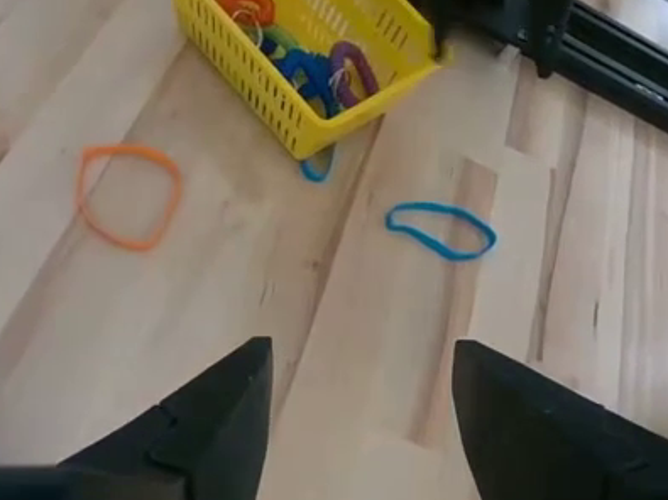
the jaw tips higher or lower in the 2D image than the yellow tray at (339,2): lower
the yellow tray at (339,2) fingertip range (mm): 336
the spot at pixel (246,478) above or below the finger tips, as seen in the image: below
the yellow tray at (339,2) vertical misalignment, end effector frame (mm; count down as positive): -93
